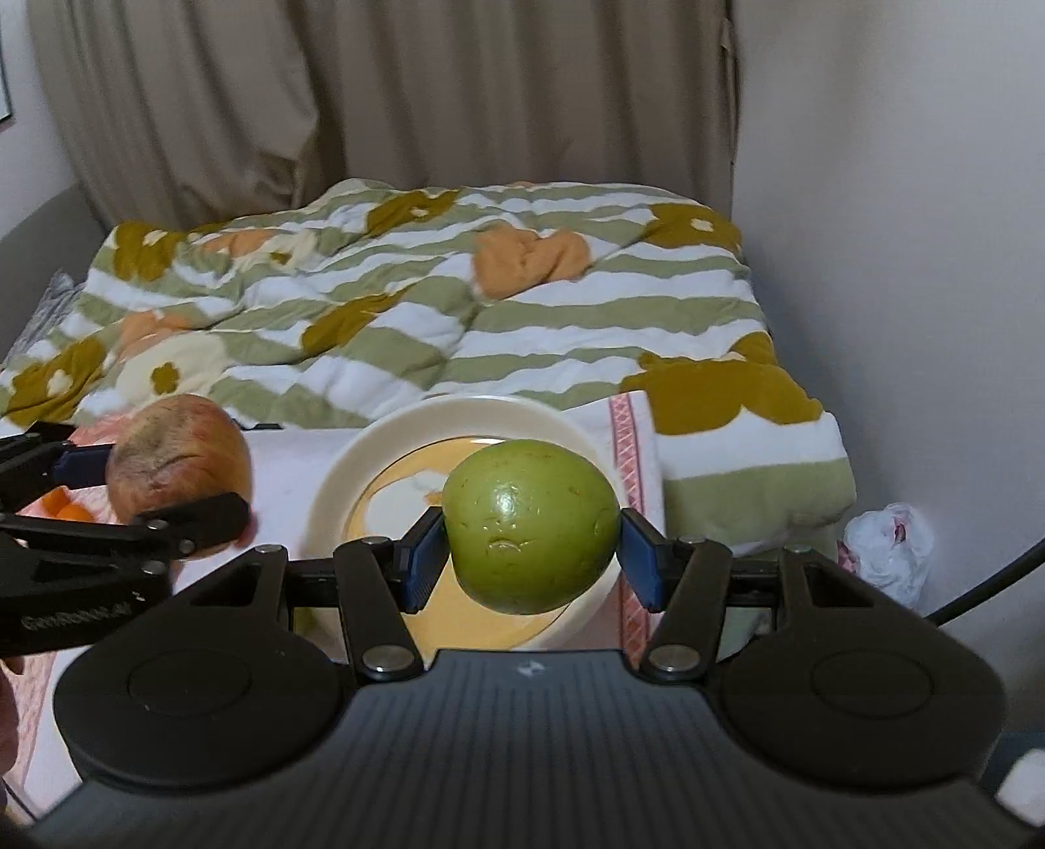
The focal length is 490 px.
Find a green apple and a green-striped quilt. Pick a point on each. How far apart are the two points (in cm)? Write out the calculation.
Green apple: at (531, 514), depth ~ 11.7 cm
Green-striped quilt: at (339, 311), depth ~ 80.5 cm
Gap in the image plane ~ 38.2 cm
Depth gap = 80.5 - 11.7 = 68.8 cm
Total distance = sqrt(gap in the image plane**2 + depth gap**2) = sqrt(38.2**2 + 68.8**2) = 78.7 cm
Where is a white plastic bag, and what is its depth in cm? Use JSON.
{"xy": [890, 543], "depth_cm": 50.5}
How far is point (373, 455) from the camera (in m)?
0.33
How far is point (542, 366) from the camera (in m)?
0.66
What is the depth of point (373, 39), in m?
0.98
